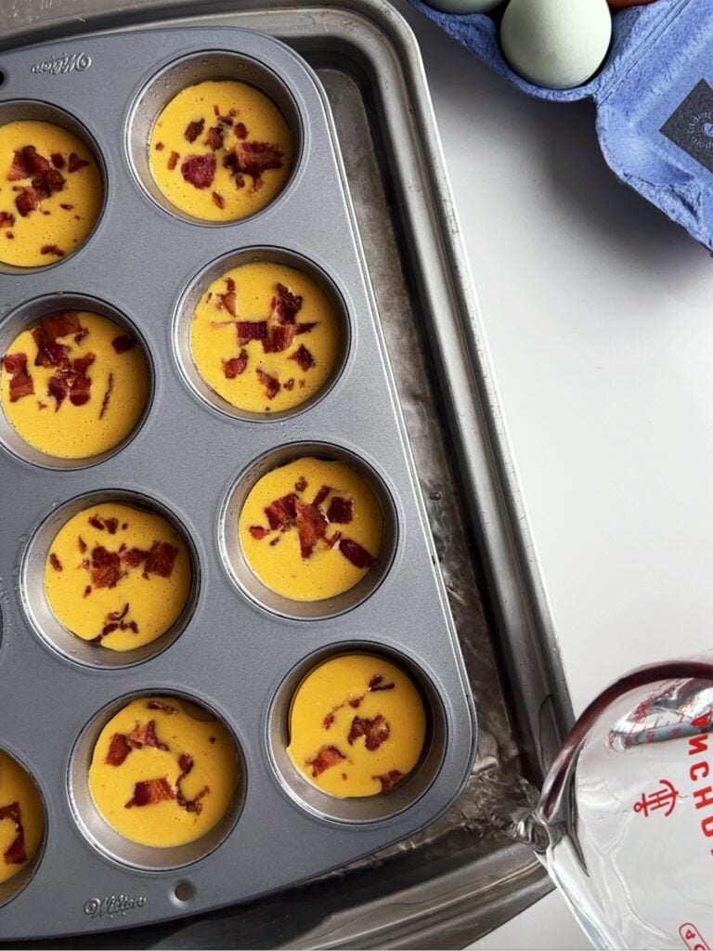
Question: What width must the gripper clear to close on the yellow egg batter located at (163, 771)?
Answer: 59 mm.

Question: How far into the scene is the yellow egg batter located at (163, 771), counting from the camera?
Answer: 580 mm.

